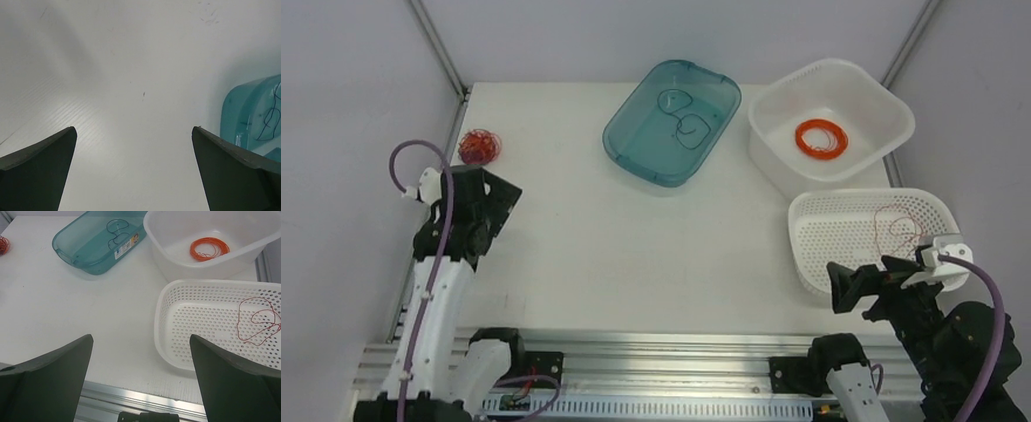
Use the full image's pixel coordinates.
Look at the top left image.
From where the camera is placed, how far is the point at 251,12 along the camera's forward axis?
43.7cm

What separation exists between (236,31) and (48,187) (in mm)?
454

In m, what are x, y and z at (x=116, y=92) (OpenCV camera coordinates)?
(-0.038, -0.020, 0.312)

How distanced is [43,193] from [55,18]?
228mm

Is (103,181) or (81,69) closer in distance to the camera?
(81,69)

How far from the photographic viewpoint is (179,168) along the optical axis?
16.33 inches

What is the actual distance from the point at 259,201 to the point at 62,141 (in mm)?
105

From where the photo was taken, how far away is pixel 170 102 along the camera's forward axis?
37.0 cm

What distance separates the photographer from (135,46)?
0.315m

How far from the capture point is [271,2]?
1.515 feet

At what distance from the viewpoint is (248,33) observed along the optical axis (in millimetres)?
443

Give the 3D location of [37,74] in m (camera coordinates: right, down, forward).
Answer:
(-0.134, -0.040, 0.254)

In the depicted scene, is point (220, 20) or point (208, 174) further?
point (220, 20)

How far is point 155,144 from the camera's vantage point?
37.0cm

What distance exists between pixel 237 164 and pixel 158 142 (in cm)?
29.3

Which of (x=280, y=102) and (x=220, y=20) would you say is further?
(x=280, y=102)

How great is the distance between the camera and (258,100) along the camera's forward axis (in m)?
0.362
